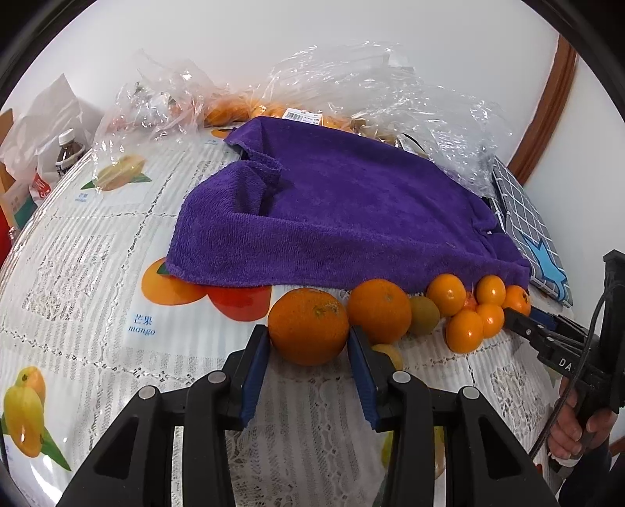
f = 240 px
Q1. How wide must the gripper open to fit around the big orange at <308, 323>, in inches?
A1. roughly 1.5 inches

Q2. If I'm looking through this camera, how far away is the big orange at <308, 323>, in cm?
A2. It's 10.5 centimeters away.

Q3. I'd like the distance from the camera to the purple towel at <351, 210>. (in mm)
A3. The camera is 215 millimeters from the purple towel at <351, 210>.

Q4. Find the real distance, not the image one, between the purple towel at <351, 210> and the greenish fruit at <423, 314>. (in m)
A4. It's about 0.117 meters.

